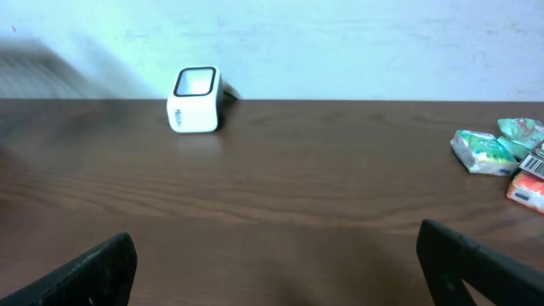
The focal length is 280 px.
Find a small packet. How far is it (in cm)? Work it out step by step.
Pixel: (486, 158)
Edges: (460, 130), (501, 175)
Apparent span = √((501 − 460)² + (175 − 130)²) = 61 px
Real span ≈ 8.1 cm
Distance from the camera = focal length × real span / apparent span = 280 × 8.1 / 61 = 37.2 cm
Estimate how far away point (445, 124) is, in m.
0.487
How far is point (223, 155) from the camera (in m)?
0.445
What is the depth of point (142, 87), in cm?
64.4
